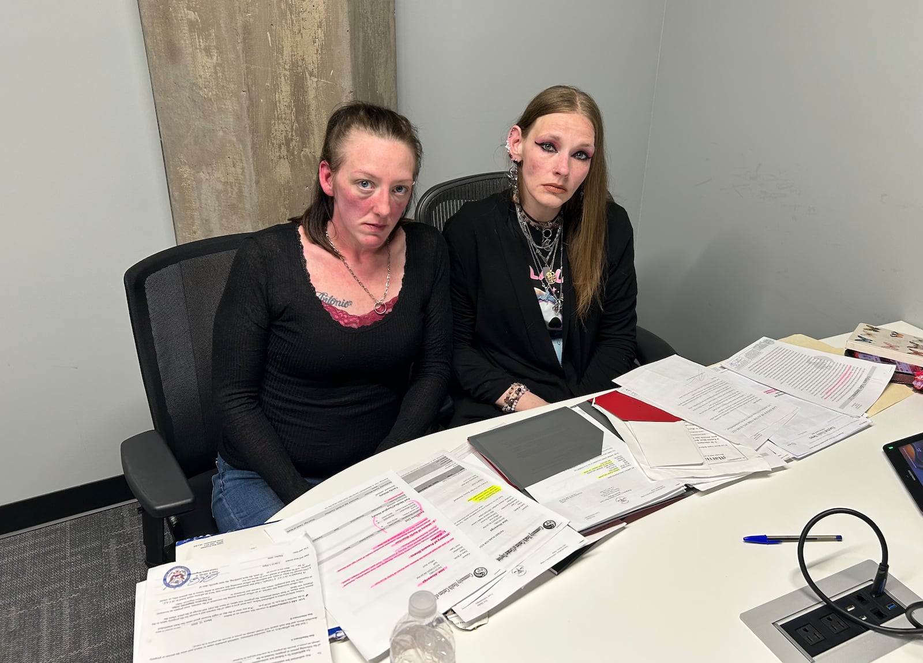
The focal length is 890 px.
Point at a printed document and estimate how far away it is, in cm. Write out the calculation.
Pixel: (707, 401)
Edge pixels: (626, 373), (781, 424)
Apparent size = √((781 - 626)² + (424 - 373)²) = 163 px
True size ≈ 24.2 cm
Distance from the camera = focal length · true size / apparent size = 890 · 24.2 / 163 = 132.1 cm
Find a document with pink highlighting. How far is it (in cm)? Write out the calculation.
Pixel: (813, 375)
Edge pixels: (721, 362), (884, 390)
Apparent size = √((884 - 721)² + (390 - 362)²) = 165 px
True size ≈ 26.0 cm
Distance from the camera = focal length · true size / apparent size = 890 · 26.0 / 165 = 140.2 cm
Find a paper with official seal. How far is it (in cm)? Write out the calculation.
Pixel: (495, 525)
Edge pixels: (428, 459), (543, 572)
Apparent size = √((543 - 428)² + (572 - 459)²) = 161 px
True size ≈ 19.1 cm
Distance from the camera = focal length · true size / apparent size = 890 · 19.1 / 161 = 105.6 cm
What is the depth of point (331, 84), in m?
1.62
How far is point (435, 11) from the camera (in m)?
1.83
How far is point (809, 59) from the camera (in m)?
1.74
